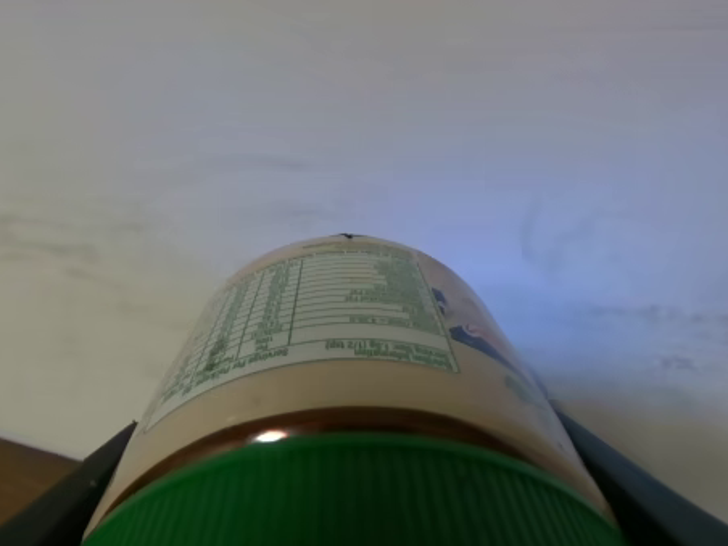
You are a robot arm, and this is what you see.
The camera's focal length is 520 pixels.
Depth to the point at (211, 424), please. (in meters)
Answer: 0.064 m.
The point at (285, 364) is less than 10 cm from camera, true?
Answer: Yes.
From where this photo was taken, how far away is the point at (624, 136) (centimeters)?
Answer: 13.4 cm.
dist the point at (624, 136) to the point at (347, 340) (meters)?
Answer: 0.101 m.
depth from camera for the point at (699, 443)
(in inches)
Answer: 6.7 in.
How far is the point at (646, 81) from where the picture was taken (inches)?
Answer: 5.0 in.
